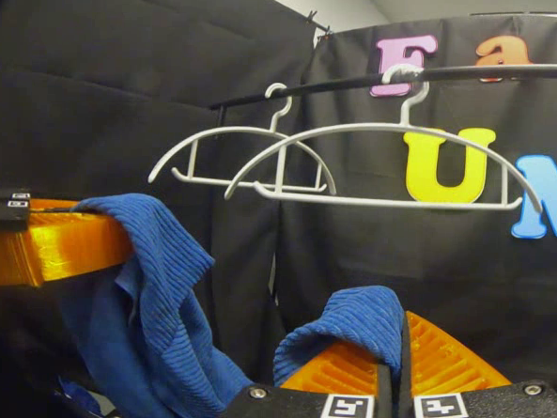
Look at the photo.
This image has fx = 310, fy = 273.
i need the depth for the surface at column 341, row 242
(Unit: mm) 1060
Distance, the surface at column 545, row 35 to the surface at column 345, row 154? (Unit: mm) 976
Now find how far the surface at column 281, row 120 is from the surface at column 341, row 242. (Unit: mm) 656
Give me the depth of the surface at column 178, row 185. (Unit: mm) 1003
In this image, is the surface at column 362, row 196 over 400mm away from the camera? Yes.
